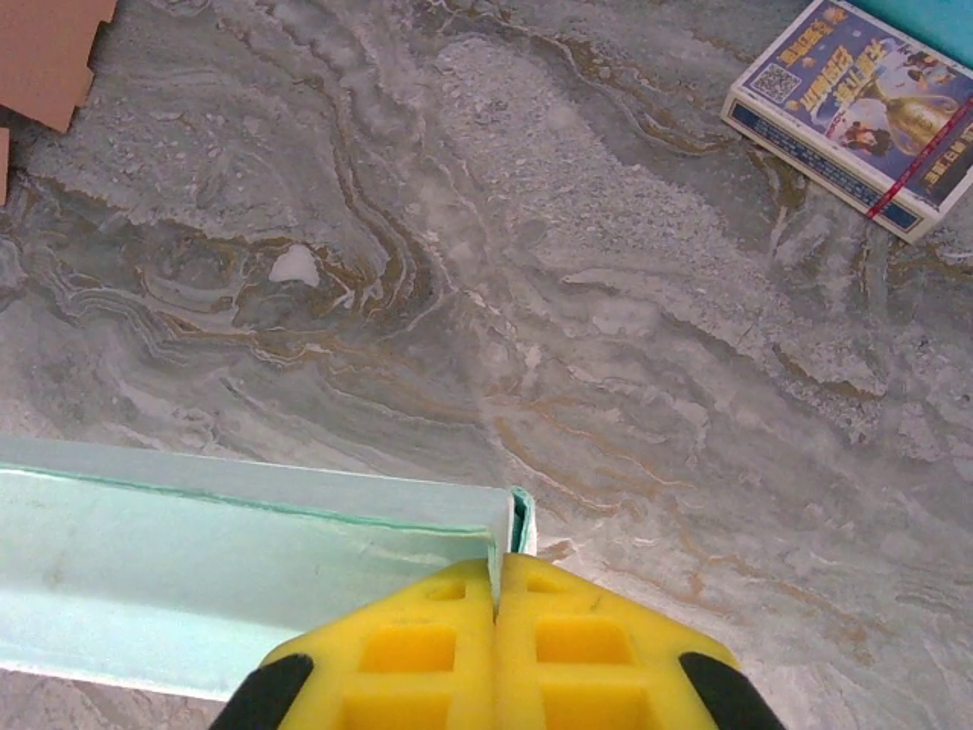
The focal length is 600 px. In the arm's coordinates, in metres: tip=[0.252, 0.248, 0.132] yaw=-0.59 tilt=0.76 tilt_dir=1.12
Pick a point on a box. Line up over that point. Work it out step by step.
Box: at (849, 99)
Going straight down, the gripper lands at: (538, 571)
Error right in the image ≈ 0.123 m
Error up in the image ≈ 0.163 m
Image right, in the arm's axes = (cos(yaw), sin(yaw)) = (cos(-0.59), sin(-0.59)) = (0.831, -0.556)
Image up, in the arm's axes = (-sin(yaw), cos(yaw)) = (0.556, 0.831)
Move = error right × image right + error up × image up = 0.123 × (0.831, -0.556) + 0.163 × (0.556, 0.831) = (0.193, 0.067) m
New position = tip + move = (0.252, 0.248) + (0.193, 0.067) = (0.445, 0.315) m
Distance to move = √(0.193² + 0.067²) = 0.204 m
Lined up already (within 0.02 m)? 0.204 ≥ 0.02, so no
